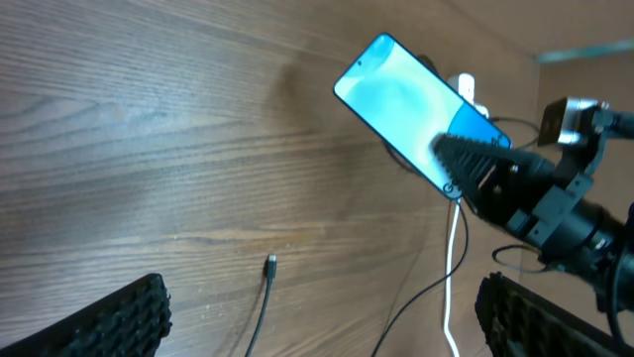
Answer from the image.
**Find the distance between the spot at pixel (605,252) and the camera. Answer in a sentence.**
The distance between the lens and the spot at pixel (605,252) is 25.0 centimeters.

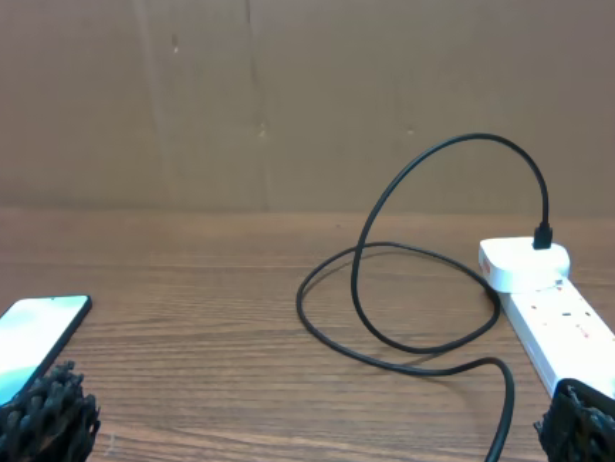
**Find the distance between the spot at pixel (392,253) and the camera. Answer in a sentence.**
The distance between the lens and the spot at pixel (392,253) is 51.9 centimeters.

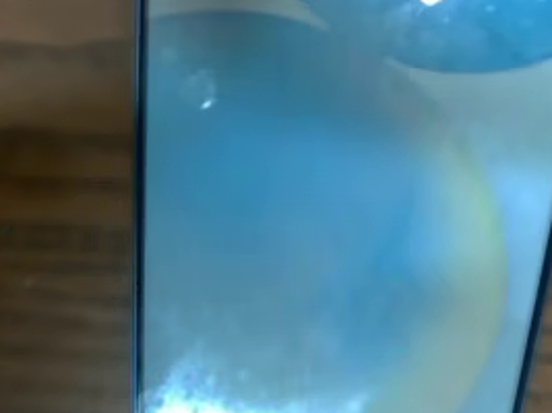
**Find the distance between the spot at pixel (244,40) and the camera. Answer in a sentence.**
The distance between the lens and the spot at pixel (244,40) is 10.8 centimeters.

